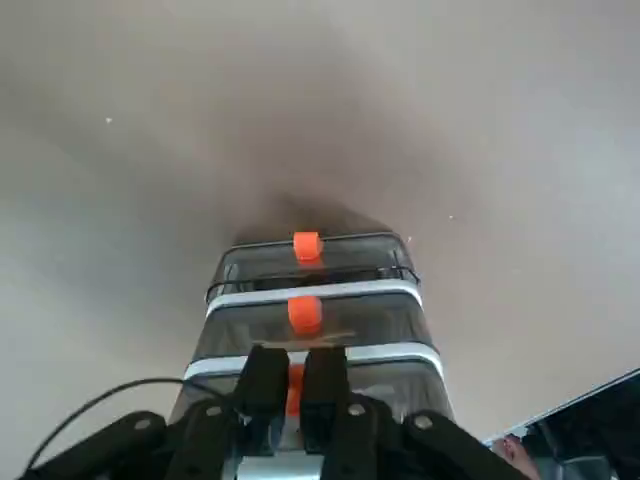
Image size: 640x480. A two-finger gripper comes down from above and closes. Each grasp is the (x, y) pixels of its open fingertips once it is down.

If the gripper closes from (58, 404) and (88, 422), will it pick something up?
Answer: Yes

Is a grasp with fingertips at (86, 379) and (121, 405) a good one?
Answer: Yes

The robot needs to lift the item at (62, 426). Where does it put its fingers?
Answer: [[78, 394], [102, 408]]

